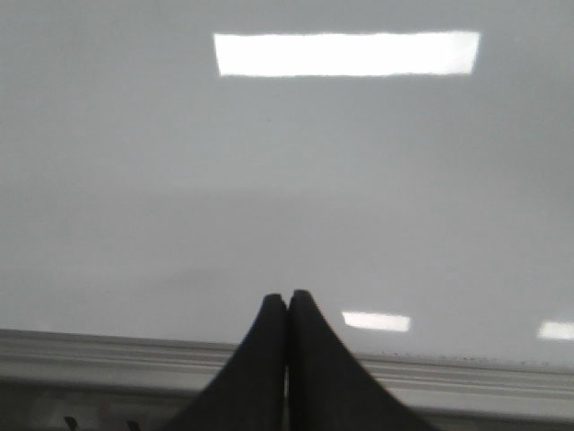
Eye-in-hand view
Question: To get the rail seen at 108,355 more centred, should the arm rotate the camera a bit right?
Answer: no

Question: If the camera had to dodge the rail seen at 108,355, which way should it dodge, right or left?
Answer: right

